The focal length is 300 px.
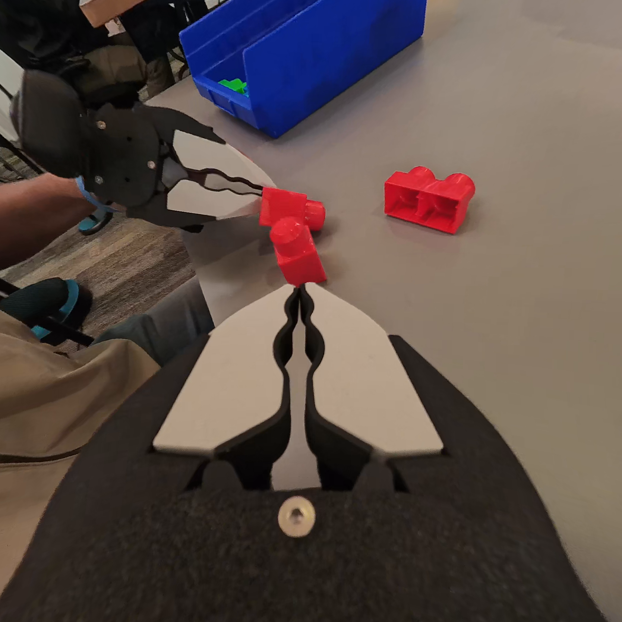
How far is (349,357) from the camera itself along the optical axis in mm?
87

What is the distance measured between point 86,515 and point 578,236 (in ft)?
0.966

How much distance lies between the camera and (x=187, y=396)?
0.241 ft

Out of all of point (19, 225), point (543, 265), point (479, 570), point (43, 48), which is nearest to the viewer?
point (479, 570)

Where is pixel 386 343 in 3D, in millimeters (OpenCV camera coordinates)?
(23, 10, 93)

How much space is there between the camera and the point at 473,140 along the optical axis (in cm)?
29.5

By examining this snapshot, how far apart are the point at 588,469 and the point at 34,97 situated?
1.106ft

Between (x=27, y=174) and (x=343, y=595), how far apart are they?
4.137 meters

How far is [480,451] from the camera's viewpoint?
65 millimetres

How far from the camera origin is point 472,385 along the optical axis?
187 mm

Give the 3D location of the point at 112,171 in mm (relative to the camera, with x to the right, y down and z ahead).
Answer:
(-159, -110, 232)

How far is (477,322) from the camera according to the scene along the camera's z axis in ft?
0.677

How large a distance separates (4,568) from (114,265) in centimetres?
178.3

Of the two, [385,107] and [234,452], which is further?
[385,107]

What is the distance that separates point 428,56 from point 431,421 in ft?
1.643

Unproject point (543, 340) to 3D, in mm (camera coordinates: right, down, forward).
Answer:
(142, 19, 190)

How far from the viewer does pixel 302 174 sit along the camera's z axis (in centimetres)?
34.5

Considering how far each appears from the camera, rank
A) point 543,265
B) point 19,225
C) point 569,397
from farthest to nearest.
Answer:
point 19,225, point 543,265, point 569,397

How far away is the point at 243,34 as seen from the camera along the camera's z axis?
1.513 ft

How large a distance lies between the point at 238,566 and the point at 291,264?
20.2cm

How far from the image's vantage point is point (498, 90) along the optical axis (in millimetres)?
324

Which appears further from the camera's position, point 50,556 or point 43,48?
point 43,48
